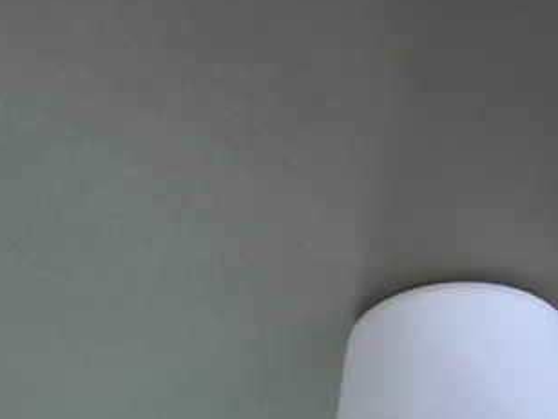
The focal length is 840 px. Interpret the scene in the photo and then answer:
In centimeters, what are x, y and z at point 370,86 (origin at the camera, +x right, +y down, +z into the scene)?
(1.6, -2.2, 15.0)

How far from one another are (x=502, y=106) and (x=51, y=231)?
0.338ft

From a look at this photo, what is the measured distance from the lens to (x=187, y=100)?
15.5 centimetres

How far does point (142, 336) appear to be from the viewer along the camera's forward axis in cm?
23.1

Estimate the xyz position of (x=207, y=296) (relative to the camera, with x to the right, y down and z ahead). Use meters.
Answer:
(-0.018, 0.022, 0.212)

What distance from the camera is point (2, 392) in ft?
0.867

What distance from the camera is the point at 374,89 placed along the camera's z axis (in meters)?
0.151

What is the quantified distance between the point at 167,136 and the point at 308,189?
32 mm

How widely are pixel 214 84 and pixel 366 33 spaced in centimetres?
3.0

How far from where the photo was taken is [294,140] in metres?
0.163

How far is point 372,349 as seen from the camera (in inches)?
7.69

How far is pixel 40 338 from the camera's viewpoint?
234mm

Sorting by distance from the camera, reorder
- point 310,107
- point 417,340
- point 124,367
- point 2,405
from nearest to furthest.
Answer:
point 310,107 < point 417,340 < point 124,367 < point 2,405

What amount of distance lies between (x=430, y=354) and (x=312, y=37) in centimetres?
7.7

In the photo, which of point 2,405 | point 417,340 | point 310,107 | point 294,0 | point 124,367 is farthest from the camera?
point 2,405

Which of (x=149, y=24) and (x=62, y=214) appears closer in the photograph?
(x=149, y=24)

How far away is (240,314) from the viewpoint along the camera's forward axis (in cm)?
21.9

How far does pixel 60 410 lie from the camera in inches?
10.77

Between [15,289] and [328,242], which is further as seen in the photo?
[15,289]

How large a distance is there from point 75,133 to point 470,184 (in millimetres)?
80

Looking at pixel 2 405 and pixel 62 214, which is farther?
pixel 2 405

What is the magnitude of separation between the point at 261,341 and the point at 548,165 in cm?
9.7

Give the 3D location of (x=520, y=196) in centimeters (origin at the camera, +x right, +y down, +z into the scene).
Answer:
(5.0, -0.3, 17.4)
